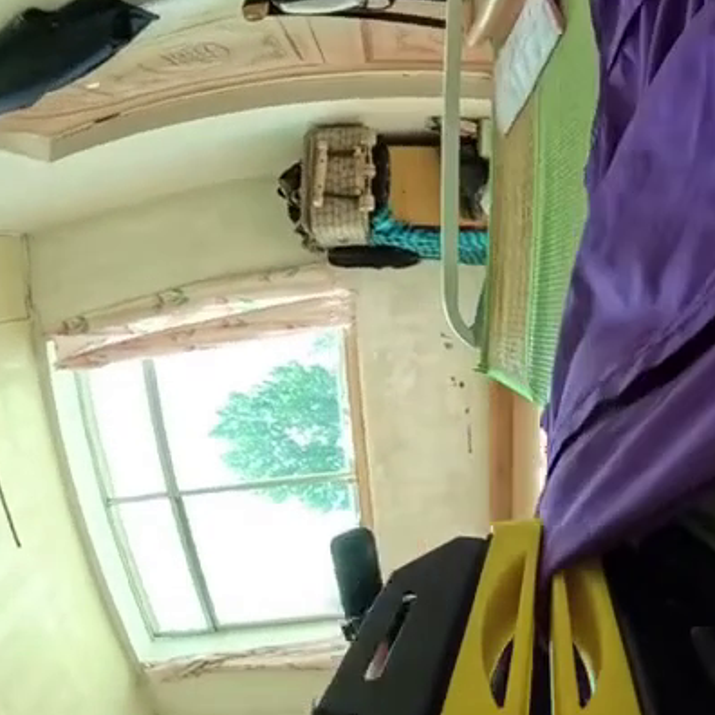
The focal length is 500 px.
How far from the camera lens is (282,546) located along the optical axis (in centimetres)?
378.1

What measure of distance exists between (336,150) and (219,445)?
85.26 inches

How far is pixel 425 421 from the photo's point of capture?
3366 mm

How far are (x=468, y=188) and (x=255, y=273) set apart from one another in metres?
1.431

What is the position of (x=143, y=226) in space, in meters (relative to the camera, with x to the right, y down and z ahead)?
(-1.370, -0.878, 3.268)

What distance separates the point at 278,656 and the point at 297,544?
3.142 feet

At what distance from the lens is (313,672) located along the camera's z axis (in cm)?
367.7

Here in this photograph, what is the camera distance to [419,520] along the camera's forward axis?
3.448 metres

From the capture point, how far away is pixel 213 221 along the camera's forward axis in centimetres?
324.0

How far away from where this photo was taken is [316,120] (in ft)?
7.712

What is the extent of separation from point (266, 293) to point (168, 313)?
65.0 cm

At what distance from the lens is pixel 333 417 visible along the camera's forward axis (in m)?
3.525

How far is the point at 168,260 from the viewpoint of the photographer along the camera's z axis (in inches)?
130.28

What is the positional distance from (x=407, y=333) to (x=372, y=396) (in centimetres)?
46.0

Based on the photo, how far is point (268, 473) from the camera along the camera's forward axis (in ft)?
12.068

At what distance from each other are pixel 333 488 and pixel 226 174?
84.98 inches

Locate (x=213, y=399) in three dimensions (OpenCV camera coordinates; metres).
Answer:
(-0.995, 0.246, 3.603)

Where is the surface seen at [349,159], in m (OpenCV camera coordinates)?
(-0.079, -0.901, 2.375)
